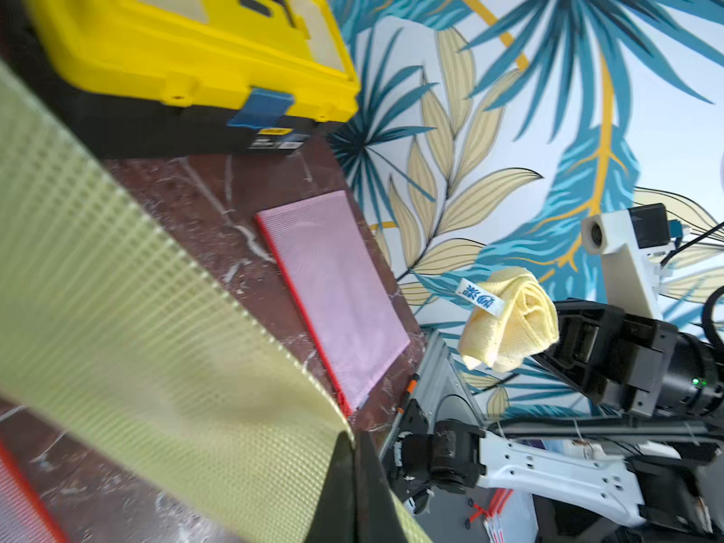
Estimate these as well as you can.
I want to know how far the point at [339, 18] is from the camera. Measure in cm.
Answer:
61.3 cm
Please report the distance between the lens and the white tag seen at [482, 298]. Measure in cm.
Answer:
22.7 cm
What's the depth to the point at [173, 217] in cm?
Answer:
36.5 cm
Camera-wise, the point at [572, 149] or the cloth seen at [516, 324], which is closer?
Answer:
The cloth seen at [516, 324]
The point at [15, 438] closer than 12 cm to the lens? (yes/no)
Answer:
No
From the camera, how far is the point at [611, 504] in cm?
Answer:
36.5 cm
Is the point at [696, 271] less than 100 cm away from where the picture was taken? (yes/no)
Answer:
Yes
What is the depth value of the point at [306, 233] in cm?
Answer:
53.4 cm
